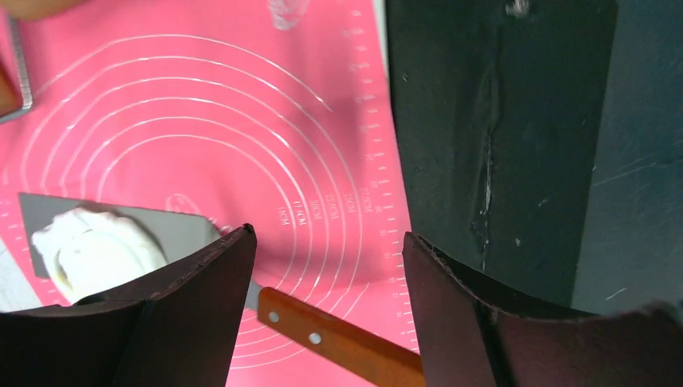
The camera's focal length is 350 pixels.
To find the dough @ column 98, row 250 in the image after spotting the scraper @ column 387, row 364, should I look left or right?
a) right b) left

b

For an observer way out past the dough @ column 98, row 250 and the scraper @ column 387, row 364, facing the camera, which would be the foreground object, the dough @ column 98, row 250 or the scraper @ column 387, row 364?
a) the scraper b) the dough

b

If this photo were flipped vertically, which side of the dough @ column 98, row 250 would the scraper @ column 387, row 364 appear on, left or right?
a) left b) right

b

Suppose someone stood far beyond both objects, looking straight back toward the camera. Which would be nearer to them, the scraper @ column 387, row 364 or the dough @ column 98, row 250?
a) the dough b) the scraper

a

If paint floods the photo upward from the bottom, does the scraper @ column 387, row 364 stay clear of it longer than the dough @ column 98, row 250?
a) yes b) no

b

